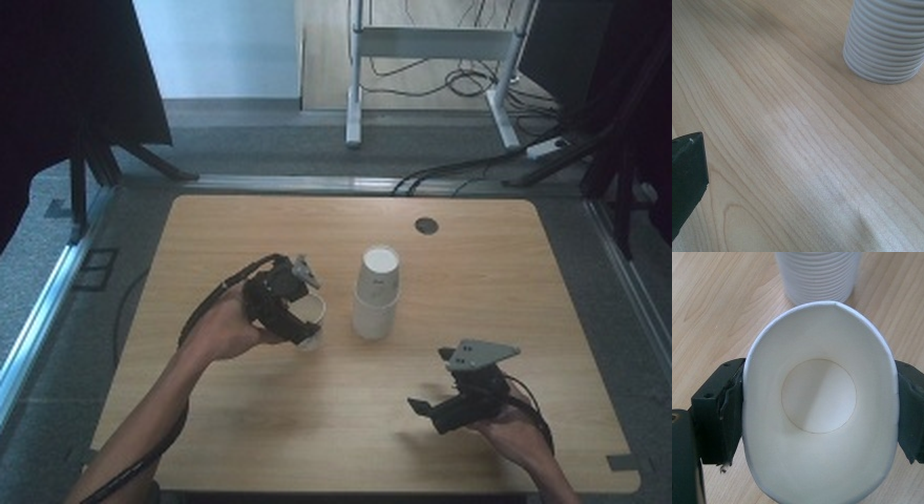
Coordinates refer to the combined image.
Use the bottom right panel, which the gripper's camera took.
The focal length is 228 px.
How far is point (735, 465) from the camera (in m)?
0.213
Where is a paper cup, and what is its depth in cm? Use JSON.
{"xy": [819, 409], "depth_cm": 12.2}
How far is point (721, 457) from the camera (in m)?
0.076
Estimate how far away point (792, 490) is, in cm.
8.8
